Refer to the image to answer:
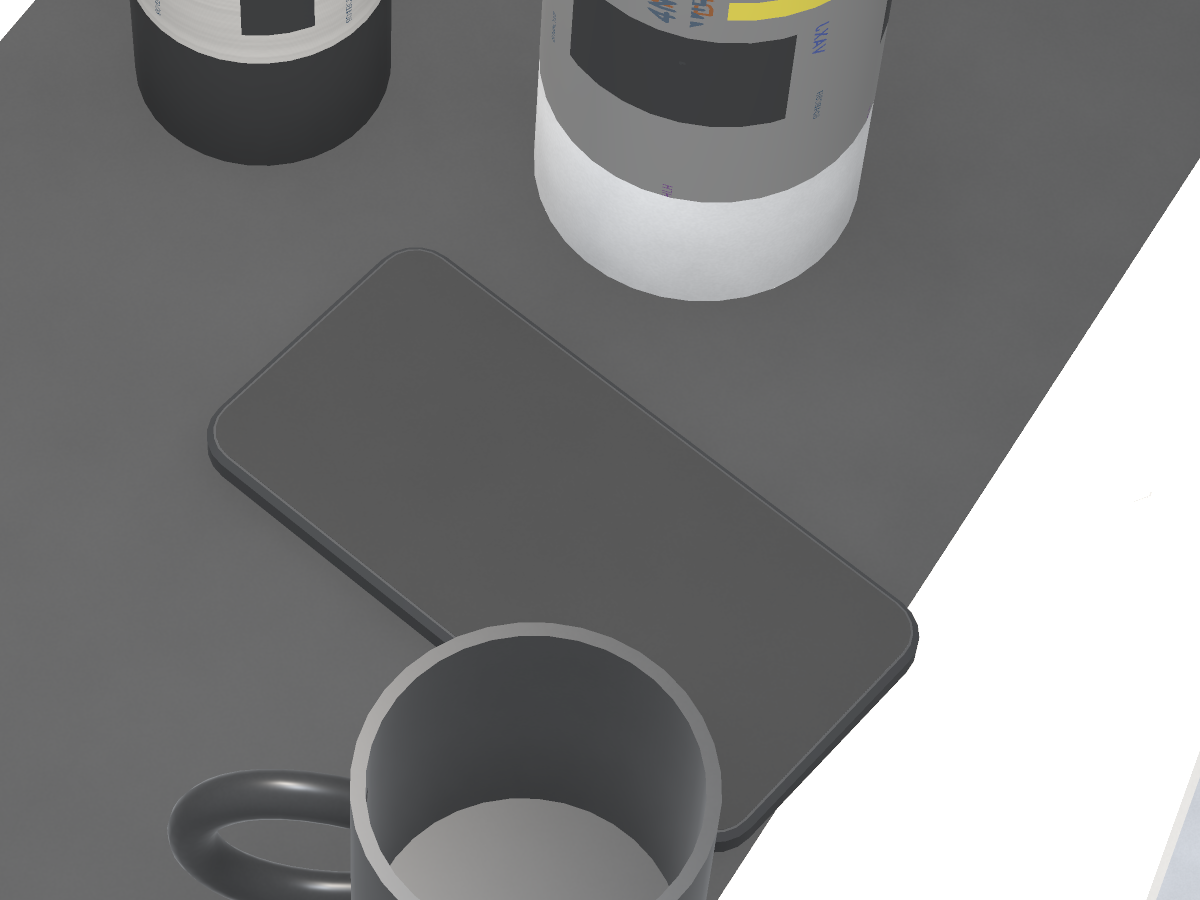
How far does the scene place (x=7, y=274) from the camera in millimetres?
955

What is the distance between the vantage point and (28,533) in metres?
0.921

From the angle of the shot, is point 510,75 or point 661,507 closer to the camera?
point 661,507

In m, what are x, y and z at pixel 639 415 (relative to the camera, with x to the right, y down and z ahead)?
(0.009, -0.008, 0.934)

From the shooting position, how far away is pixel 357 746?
81.2 centimetres

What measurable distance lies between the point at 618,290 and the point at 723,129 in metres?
0.070

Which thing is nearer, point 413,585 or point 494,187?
point 413,585

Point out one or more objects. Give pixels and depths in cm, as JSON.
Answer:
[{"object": "mug", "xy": [491, 784], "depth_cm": 88.1}]

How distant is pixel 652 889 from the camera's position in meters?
0.879

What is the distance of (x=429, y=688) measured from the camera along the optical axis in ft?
2.721

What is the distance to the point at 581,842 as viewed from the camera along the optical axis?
0.884 meters

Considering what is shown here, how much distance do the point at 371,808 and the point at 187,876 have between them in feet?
0.205

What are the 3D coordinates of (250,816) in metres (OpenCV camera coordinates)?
(-0.068, 0.071, 0.819)

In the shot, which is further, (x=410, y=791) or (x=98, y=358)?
(x=98, y=358)

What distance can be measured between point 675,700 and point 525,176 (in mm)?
194

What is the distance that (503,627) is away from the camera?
0.827 m

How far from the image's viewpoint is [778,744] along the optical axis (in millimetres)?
893

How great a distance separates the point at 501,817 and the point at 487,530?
2.65 inches
